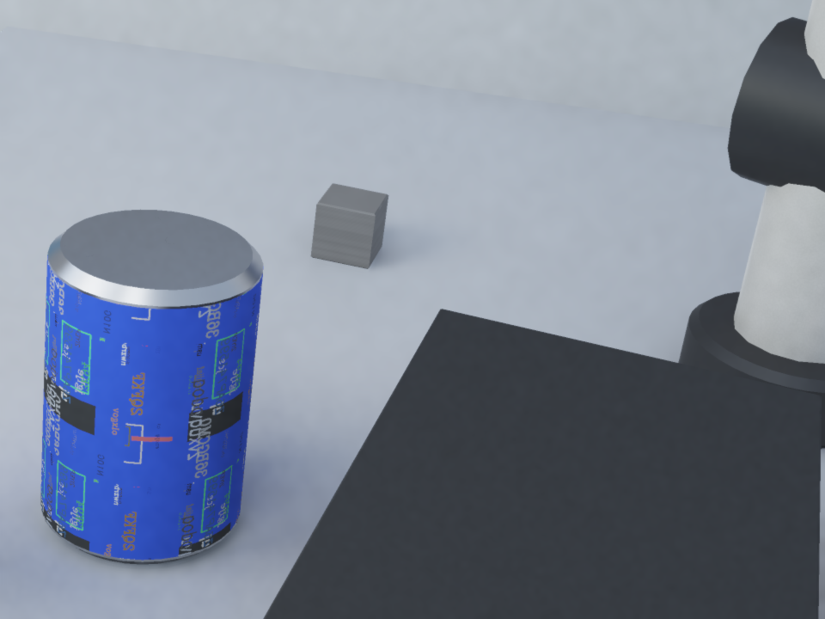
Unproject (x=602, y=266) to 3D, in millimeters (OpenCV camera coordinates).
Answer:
(105, -24, 841)

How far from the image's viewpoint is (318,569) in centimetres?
39.7

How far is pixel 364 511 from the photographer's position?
16.71 inches

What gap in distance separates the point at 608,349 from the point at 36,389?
254mm

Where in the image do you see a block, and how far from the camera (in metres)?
(349, 225), 0.788 metres

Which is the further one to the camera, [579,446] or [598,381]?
[598,381]

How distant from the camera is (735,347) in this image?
0.689 metres

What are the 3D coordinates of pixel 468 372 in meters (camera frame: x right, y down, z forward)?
(0.019, 0.021, 0.506)

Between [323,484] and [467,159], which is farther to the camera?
[467,159]

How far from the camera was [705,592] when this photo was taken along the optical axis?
0.411m

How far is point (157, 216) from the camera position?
550mm

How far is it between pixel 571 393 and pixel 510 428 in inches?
1.39

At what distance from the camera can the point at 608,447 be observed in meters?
0.473

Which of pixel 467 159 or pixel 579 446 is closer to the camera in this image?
pixel 579 446

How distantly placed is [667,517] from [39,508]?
24.9 centimetres

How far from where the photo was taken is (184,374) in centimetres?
51.0

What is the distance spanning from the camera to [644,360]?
1.741 feet

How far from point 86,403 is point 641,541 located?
0.651 ft
